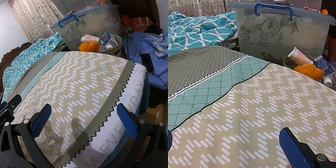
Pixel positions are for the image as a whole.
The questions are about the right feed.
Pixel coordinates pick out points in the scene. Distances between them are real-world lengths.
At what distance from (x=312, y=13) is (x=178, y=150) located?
54.3cm

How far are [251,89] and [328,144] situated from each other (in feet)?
0.624

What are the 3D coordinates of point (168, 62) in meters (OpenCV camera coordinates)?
(-0.287, -0.082, 0.399)

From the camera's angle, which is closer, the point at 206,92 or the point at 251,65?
the point at 206,92

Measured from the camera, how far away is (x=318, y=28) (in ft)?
1.440

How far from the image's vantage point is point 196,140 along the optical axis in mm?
175

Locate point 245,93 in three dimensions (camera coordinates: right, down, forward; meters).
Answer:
(-0.014, 0.019, 0.277)

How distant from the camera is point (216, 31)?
673 mm

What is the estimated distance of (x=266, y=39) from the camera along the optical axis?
1.849 feet

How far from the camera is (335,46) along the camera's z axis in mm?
967

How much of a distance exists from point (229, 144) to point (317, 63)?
414 millimetres

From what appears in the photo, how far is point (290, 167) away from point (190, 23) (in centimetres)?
121.5

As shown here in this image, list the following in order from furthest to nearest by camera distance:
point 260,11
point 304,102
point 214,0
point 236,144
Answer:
point 214,0 > point 260,11 > point 304,102 > point 236,144

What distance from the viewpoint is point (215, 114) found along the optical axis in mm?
224

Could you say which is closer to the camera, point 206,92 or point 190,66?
point 206,92

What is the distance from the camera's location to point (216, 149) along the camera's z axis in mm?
167

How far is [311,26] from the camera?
0.445 m
